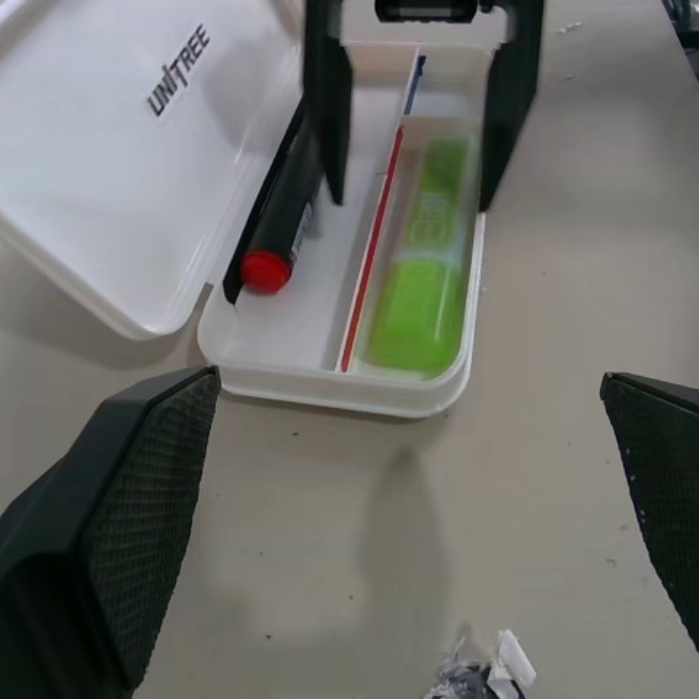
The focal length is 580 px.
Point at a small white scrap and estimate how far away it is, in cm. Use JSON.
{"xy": [510, 669], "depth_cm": 14.2}
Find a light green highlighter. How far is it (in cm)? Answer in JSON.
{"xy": [417, 331], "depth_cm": 19.4}
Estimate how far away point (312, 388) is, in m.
0.186
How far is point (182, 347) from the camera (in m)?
0.213
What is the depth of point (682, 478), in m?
0.079
